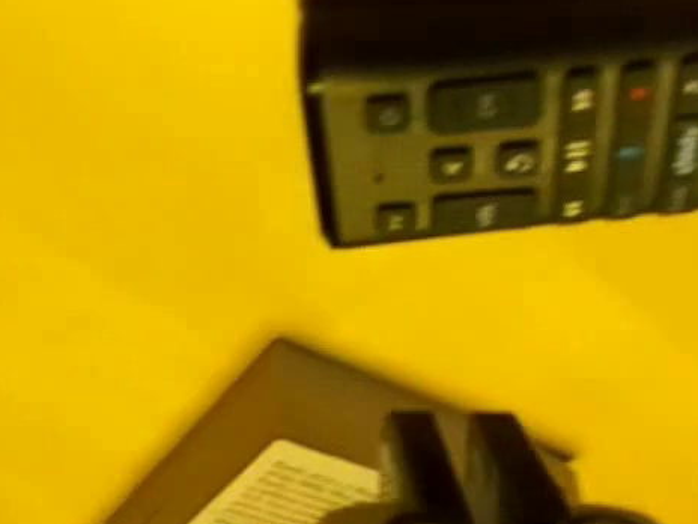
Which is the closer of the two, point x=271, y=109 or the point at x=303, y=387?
Point x=271, y=109.
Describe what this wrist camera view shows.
A dark remote control with several buttons lies at the top right on a bright yellow surface. Below it is a dark, flat, angular object with a pale panel that seems to carry lines of text. Dark gripper fingers reach in from the bottom edge, and the picture is somewhat blurry.
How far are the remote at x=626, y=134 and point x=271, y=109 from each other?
Roughly 7.1 cm.
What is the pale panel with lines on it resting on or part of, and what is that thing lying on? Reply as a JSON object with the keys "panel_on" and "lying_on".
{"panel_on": "dark flat object", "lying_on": "yellow surface"}
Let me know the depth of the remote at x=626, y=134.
Roughly 21.2 cm.
